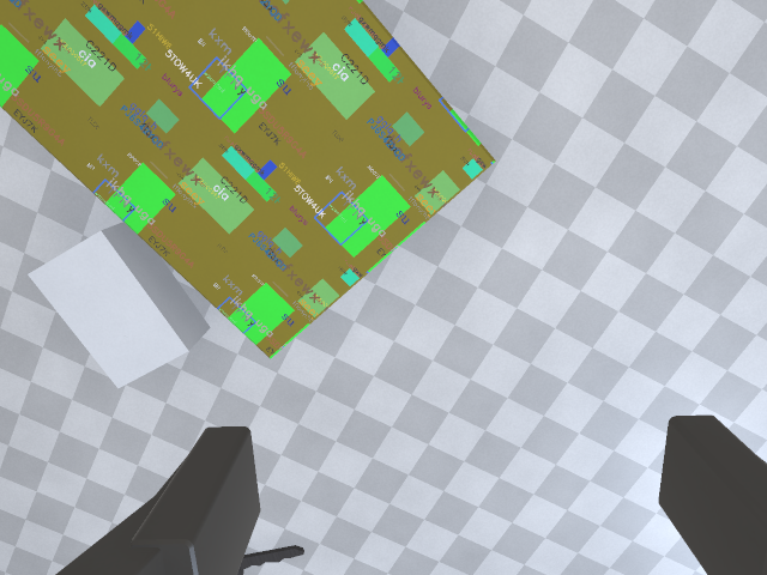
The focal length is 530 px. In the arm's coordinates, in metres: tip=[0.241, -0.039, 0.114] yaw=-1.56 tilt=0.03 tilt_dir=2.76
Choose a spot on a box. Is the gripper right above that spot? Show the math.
Box: pixel (227, 133)
Going straight down, the gripper lands at: (437, 316)
Gap right in the image: about -0.062 m
Gap up in the image: about 0.069 m
Image right, in the arm's axes = (cos(yaw), sin(yaw)) = (cos(-1.56), sin(-1.56)) = (0.011, -1.000)
Image up, in the arm's axes = (-sin(yaw), cos(yaw)) = (1.000, 0.011)
Move = gap right * image right + gap up * image up = -0.062 * (0.011, -1.000) + 0.069 * (1.000, 0.011) = (0.068, 0.063) m
Target = tip + move = (0.241, -0.039) + (0.068, 0.063) = (0.309, 0.024) m
Distance to move = sqrt(0.068^2 + 0.063^2) = 0.093 m
Lined up (within 0.02 m)? 0.093 >= 0.02, so no
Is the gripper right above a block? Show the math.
Block: pixel (121, 303)
Going straight down, the gripper lands at: (437, 316)
Gap right in the image: about -0.106 m
Gap up in the image: about 0.015 m
Image right, in the arm's axes = (cos(yaw), sin(yaw)) = (cos(-1.56), sin(-1.56)) = (0.011, -1.000)
Image up, in the arm's axes = (-sin(yaw), cos(yaw)) = (1.000, 0.011)
Move = gap right * image right + gap up * image up = -0.106 * (0.011, -1.000) + 0.015 * (1.000, 0.011) = (0.014, 0.106) m
Target = tip + move = (0.241, -0.039) + (0.014, 0.106) = (0.255, 0.067) m
Distance to move = sqrt(0.014^2 + 0.106^2) = 0.107 m
Lined up (within 0.02 m)? 0.107 >= 0.02, so no
